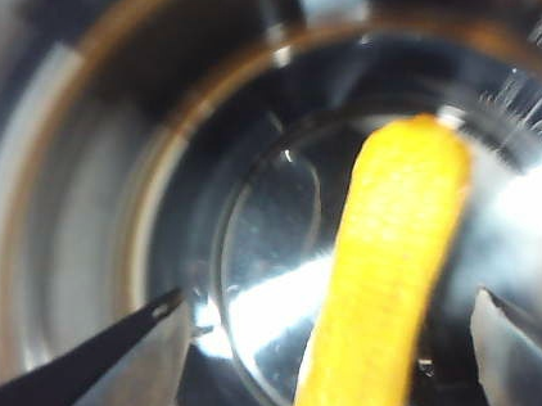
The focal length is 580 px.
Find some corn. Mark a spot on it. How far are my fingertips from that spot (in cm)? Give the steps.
Where the fingertips would meet: pixel (330, 302), depth ≈ 13.4 cm
Corn: pixel (411, 172), depth ≈ 17.4 cm
Ahead = object depth - fingertip depth = 17.4 - 13.4 = 4.0 cm
Right of the fingertips ≈ 2.4 cm
Down from the fingertips ≈ -3.1 cm
Distance = sqrt(ahead^2 + right^2 + down^2) = sqrt(4.0^2 + 2.4^2 + (-3.1)^2) = 5.6 cm
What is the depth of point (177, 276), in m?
0.23
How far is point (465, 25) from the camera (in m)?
0.21
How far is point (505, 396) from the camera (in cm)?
11.3
